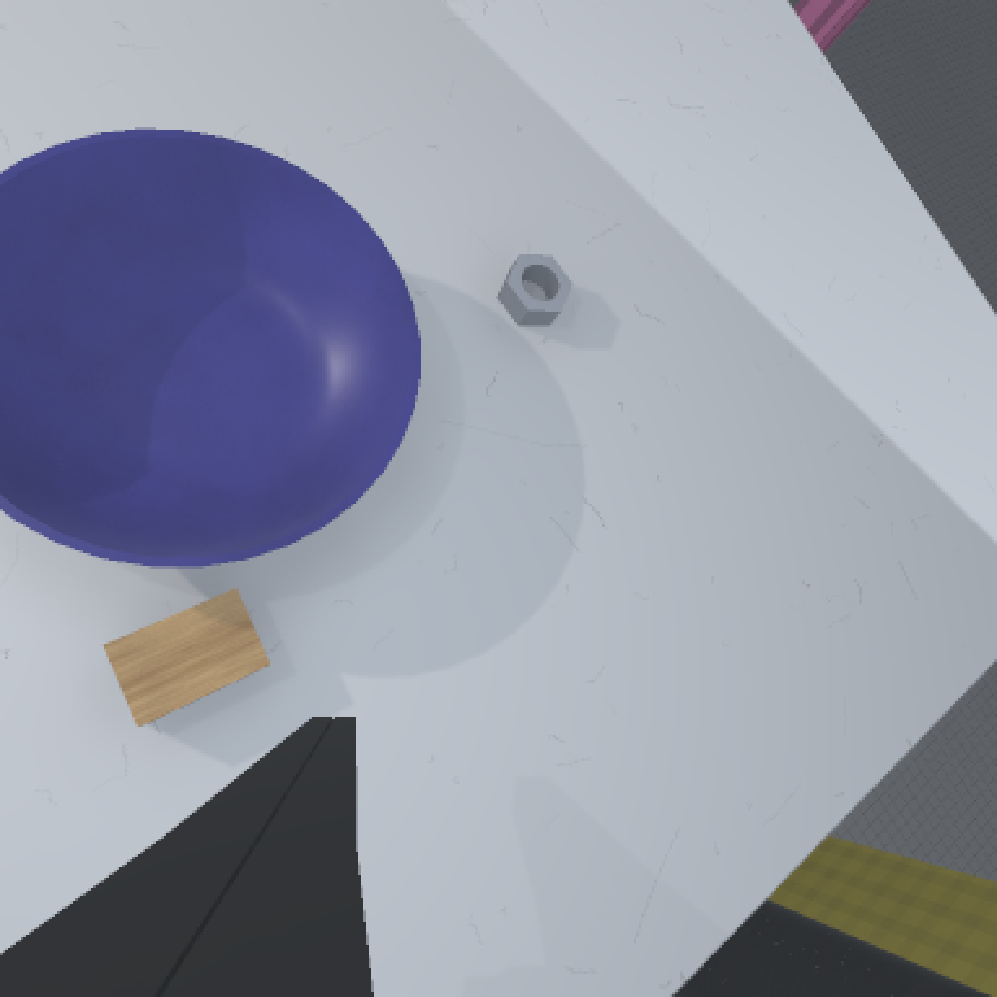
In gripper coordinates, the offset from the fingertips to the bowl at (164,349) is 0.09 metres to the left, 0.09 metres up and 0.12 metres forward.
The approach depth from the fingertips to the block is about 0.08 metres.
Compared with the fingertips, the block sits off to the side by 0.06 metres to the left.
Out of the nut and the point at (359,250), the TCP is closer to the point at (359,250).
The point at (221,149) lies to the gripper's left.
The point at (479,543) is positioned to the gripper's right.
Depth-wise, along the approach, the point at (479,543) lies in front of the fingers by 0.14 metres.
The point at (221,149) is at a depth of 0.25 metres.
